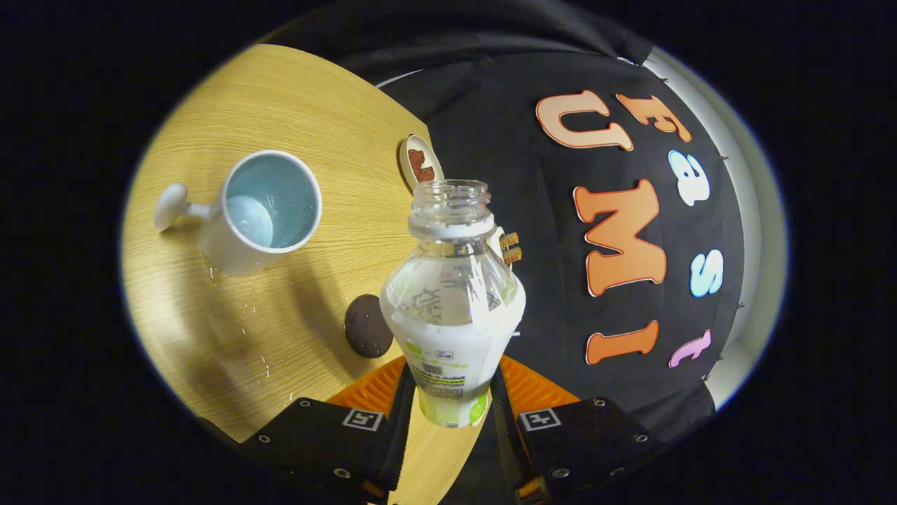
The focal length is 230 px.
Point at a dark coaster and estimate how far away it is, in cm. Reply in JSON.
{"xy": [368, 326], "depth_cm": 28.2}
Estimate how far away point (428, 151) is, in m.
0.578
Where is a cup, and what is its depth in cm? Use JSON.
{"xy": [263, 210], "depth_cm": 15.0}
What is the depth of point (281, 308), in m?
0.170
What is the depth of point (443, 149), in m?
0.660
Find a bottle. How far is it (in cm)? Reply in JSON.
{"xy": [451, 308], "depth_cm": 7.7}
